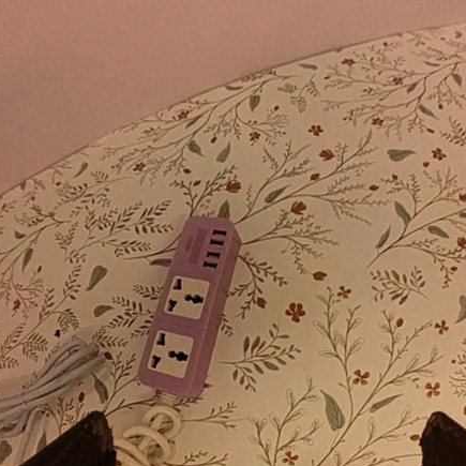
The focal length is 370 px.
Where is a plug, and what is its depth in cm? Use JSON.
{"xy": [181, 337], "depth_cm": 28.4}
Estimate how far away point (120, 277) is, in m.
0.350
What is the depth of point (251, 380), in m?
0.291
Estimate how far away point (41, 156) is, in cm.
43.0
